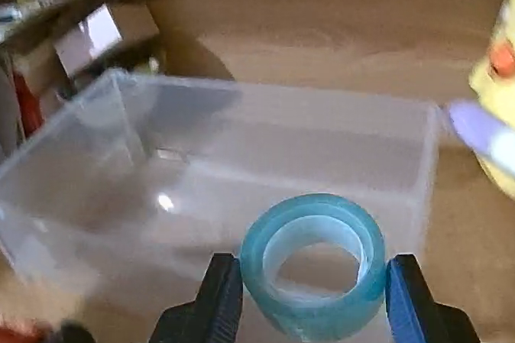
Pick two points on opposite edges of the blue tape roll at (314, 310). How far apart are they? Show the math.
Physical span: about 4.1 cm
Edges: (306, 195), (321, 342)
Span in pixels = sqrt((321 - 306)^2 + (342 - 195)^2) = 148 px
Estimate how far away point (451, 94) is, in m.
0.415
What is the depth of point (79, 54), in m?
0.376
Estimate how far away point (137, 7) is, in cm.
40.7
